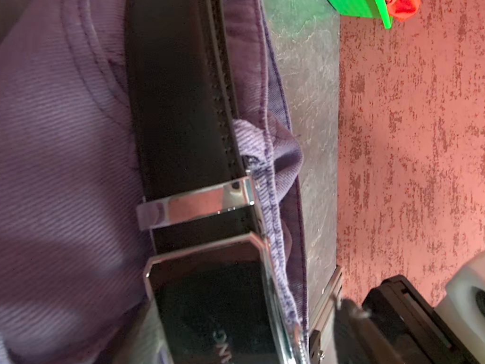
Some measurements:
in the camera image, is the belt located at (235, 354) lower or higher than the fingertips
Lower.
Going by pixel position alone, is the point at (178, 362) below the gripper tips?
Yes.
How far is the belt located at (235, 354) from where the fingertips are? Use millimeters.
11 mm.
